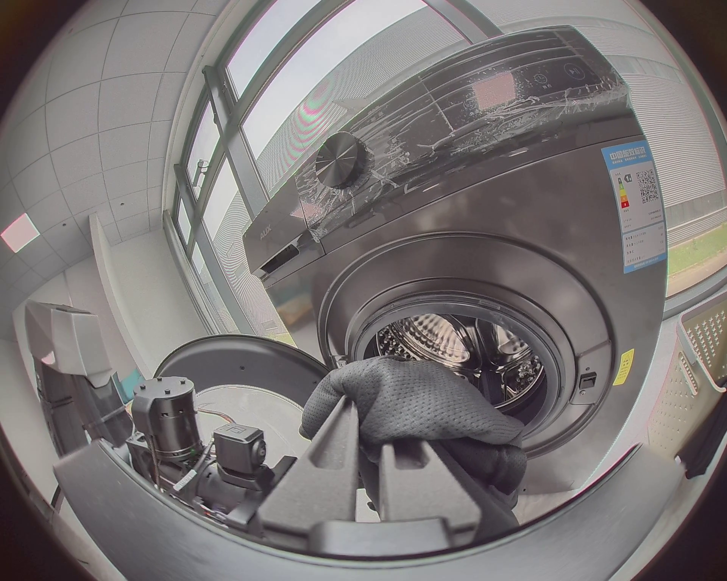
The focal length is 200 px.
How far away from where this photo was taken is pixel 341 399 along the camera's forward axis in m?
0.078

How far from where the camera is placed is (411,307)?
0.226m

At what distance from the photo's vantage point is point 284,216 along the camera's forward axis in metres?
0.260

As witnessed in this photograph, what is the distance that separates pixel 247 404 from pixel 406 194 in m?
0.382

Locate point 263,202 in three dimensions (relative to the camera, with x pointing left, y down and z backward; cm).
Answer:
(68.2, -59.5, -117.1)

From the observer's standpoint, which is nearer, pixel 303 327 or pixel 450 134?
pixel 450 134

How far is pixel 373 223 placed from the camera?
0.653 feet

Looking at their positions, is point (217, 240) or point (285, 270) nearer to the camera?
point (285, 270)

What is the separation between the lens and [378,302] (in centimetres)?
25.5

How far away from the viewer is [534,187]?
0.115 meters

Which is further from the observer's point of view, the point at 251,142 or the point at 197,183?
the point at 197,183

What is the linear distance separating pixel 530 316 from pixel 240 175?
157.0 cm

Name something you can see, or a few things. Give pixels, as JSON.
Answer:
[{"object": "cloth", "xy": [408, 400]}]

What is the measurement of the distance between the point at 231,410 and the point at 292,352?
15.1cm

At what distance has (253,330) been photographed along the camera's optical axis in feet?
7.336

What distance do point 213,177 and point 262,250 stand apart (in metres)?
1.991

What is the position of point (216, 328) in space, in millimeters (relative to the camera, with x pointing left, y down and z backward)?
(2404, 630, -2704)

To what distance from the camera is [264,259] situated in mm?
316
